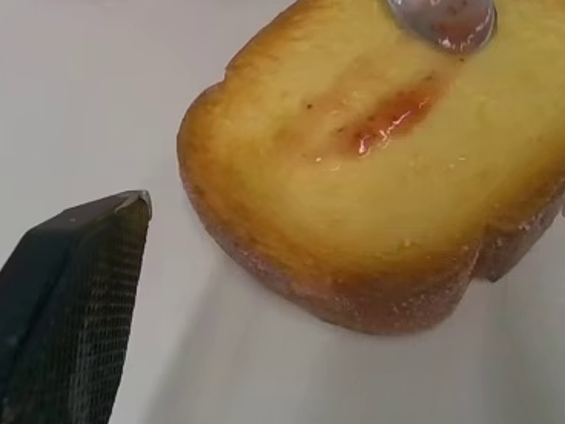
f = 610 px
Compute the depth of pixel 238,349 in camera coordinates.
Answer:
159 millimetres
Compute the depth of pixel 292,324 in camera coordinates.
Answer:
160 millimetres
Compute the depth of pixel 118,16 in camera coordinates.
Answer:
242 millimetres
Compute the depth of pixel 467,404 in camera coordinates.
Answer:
140 millimetres
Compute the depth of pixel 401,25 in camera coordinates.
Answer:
176 millimetres
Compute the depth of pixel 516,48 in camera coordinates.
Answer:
162 millimetres
